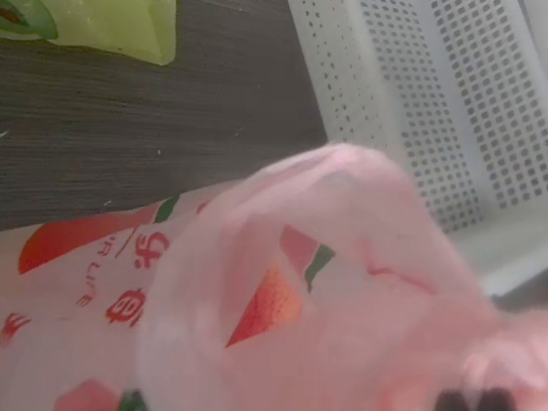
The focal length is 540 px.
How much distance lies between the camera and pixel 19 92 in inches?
13.89

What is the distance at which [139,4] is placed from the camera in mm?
330

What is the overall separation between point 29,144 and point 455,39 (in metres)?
0.41

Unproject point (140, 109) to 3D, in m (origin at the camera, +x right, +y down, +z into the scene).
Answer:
(-0.078, -0.059, 0.385)

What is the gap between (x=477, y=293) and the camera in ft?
0.37

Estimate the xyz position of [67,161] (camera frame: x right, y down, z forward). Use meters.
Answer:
(-0.106, -0.026, 0.356)

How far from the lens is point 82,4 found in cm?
31.6

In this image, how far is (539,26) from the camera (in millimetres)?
822

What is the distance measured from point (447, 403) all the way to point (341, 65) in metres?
0.35

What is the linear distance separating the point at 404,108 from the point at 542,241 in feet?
0.60

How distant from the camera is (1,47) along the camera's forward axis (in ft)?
1.16

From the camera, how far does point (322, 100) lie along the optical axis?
0.45 m

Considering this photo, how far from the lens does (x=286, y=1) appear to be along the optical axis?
0.48 m

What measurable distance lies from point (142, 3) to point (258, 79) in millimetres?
128

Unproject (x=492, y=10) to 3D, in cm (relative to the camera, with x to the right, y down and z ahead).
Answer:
(23.0, -19.7, 52.9)

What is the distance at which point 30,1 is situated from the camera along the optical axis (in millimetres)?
308
